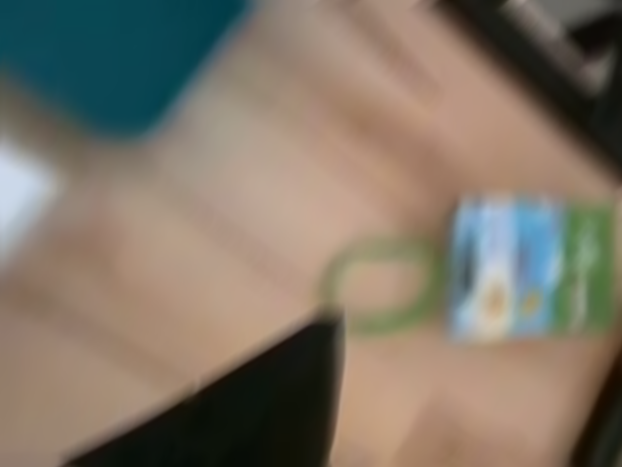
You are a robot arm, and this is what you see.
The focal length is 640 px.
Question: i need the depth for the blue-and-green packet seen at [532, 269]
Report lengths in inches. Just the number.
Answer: 13.7

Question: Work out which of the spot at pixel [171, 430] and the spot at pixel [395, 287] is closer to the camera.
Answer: spot at pixel [171, 430]

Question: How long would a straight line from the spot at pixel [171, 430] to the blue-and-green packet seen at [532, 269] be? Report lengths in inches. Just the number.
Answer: 12.2

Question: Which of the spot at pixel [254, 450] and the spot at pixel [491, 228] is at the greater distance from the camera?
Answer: spot at pixel [491, 228]

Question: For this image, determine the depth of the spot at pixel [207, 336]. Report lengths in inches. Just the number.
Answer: 12.3

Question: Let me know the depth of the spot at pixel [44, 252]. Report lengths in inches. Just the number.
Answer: 11.6

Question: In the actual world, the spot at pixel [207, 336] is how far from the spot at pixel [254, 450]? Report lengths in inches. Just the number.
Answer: 9.7

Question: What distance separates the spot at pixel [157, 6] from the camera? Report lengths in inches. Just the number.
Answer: 12.3

